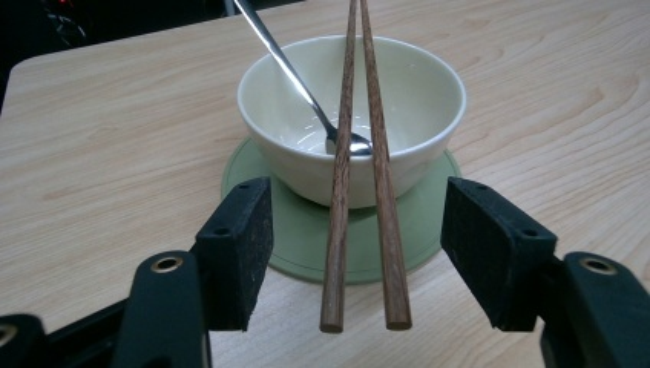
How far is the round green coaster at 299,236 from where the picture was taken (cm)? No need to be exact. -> 19 cm
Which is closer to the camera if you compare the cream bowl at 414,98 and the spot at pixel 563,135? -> the cream bowl at 414,98
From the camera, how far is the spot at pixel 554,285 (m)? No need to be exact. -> 0.06 m
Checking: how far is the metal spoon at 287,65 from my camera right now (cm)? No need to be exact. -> 20 cm
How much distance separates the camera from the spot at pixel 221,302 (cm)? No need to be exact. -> 7 cm
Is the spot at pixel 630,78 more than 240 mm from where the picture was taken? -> yes
